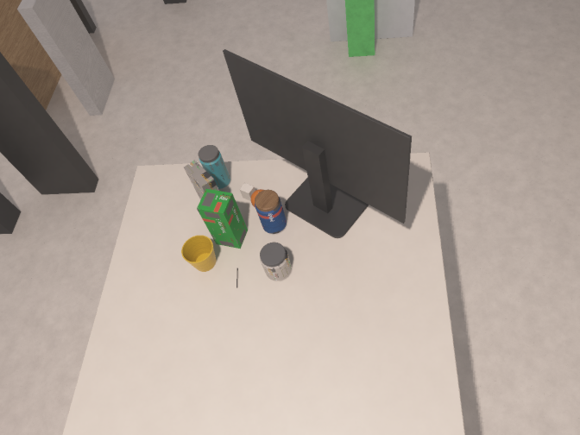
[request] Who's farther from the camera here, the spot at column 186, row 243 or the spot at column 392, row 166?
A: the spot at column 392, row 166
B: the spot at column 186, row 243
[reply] B: the spot at column 186, row 243
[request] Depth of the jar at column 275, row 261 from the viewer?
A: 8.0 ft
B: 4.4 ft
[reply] B: 4.4 ft
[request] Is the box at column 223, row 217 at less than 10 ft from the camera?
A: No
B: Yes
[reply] B: Yes
